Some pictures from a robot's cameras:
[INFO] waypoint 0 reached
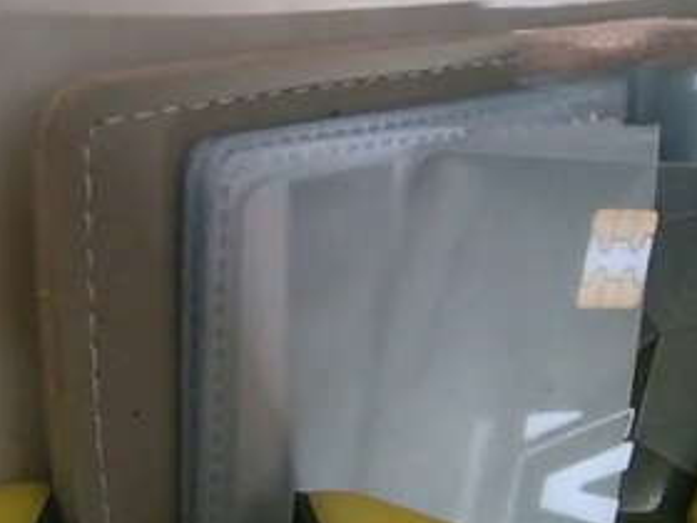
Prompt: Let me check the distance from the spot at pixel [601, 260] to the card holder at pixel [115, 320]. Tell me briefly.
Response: Estimated: 54 mm.

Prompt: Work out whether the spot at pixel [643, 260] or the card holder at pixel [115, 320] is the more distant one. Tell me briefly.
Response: The spot at pixel [643, 260] is the farther one.

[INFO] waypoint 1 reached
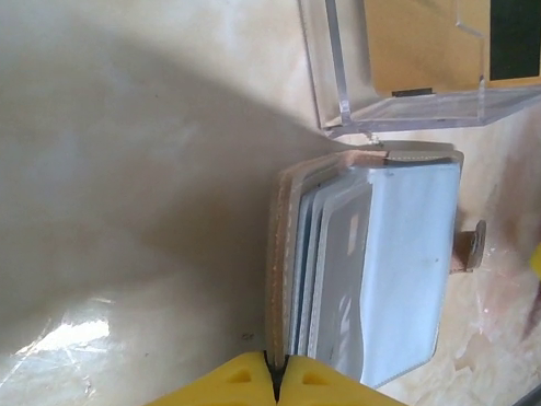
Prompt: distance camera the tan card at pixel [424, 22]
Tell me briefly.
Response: Somewhere near 132 mm.

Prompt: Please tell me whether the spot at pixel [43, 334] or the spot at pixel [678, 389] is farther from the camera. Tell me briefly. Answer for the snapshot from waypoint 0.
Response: The spot at pixel [678, 389], I'd say.

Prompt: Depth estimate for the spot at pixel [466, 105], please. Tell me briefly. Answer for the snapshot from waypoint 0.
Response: Roughly 97 mm.

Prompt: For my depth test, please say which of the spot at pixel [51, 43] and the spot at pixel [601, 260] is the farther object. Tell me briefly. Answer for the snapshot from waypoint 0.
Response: I'd go with the spot at pixel [601, 260].

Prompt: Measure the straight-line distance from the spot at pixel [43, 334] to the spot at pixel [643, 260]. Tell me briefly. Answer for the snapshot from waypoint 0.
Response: 65 mm or so.

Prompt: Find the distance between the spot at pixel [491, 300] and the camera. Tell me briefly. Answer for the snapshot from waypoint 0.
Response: Its depth is about 103 mm.

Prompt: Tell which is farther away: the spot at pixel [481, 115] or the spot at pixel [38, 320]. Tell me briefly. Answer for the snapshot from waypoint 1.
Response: It's the spot at pixel [481, 115].

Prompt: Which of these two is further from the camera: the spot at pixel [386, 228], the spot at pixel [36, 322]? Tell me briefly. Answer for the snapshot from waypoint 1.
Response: The spot at pixel [386, 228], it's more distant.

